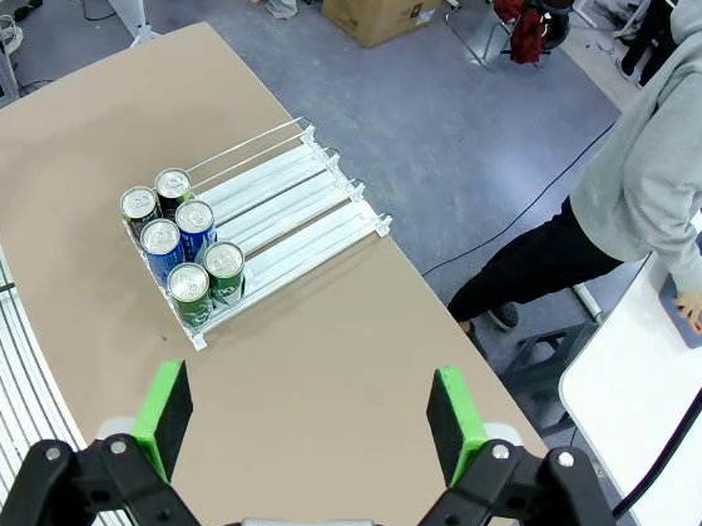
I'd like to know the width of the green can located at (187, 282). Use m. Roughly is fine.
0.05 m.

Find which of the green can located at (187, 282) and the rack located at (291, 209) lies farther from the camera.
The rack.

